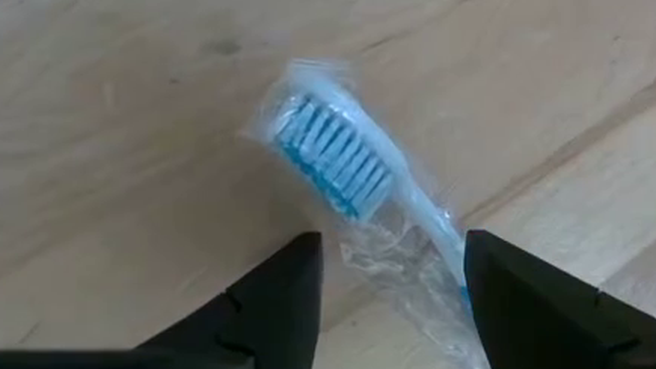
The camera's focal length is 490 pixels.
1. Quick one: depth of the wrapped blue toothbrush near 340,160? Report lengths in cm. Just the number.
9.8
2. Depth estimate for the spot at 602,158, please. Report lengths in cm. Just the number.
12.1
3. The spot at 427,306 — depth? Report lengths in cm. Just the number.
11.7
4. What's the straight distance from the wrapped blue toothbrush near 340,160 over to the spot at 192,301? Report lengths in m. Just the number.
0.041
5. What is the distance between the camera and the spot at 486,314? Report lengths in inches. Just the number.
3.7
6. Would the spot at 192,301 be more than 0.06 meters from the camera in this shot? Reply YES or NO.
YES
